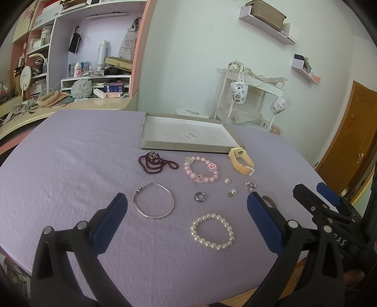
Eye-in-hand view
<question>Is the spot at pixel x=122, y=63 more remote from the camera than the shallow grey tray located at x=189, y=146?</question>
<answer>yes</answer>
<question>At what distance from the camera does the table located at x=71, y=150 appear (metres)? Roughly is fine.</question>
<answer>0.27m</answer>
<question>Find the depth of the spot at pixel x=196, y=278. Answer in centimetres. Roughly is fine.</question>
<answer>14cm</answer>
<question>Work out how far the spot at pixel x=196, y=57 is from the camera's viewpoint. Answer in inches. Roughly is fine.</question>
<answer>32in</answer>
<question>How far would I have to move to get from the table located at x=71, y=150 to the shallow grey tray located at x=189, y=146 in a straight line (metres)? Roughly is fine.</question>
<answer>0.30m</answer>
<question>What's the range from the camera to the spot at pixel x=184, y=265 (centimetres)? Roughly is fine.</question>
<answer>15cm</answer>
